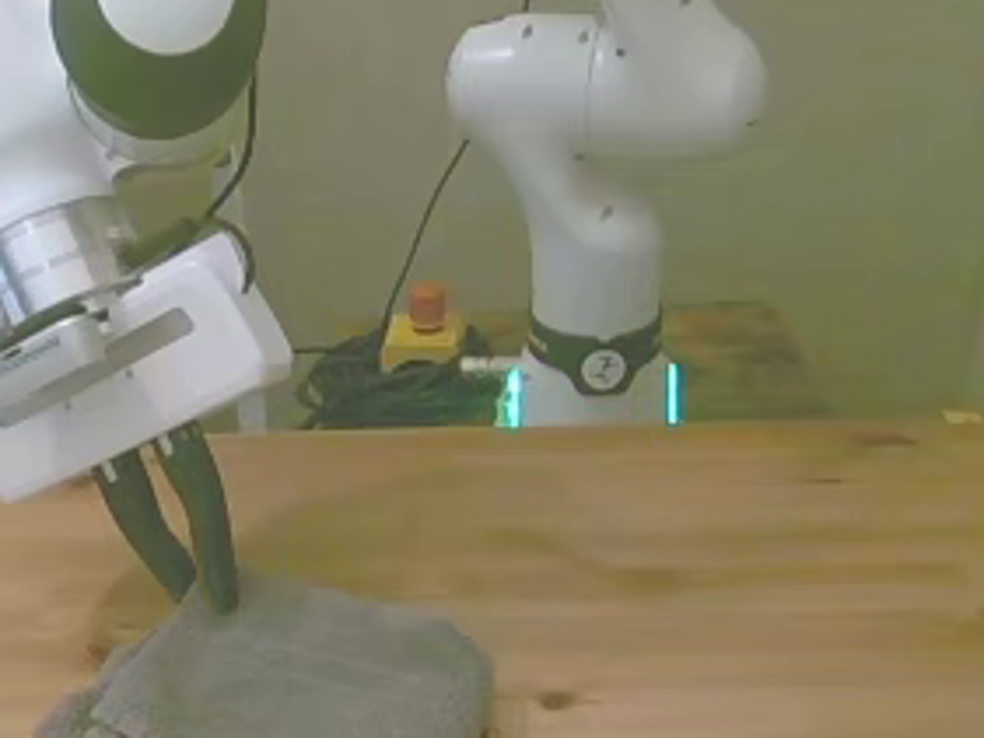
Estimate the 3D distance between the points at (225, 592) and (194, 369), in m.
0.122
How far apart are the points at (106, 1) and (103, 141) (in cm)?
11.0
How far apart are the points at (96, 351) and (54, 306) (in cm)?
3.7
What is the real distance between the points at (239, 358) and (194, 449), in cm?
6.4
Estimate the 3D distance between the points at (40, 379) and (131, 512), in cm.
8.7
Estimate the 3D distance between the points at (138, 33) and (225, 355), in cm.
15.7
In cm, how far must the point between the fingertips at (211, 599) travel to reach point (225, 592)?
2.1
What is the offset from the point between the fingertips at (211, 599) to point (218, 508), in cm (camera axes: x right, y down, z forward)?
0.6, -5.0, -1.6
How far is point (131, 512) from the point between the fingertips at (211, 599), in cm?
6.5
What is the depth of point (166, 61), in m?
0.628
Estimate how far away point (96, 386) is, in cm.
73.3
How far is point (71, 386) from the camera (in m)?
0.739
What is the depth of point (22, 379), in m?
0.753
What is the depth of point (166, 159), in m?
0.725
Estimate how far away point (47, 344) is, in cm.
72.3
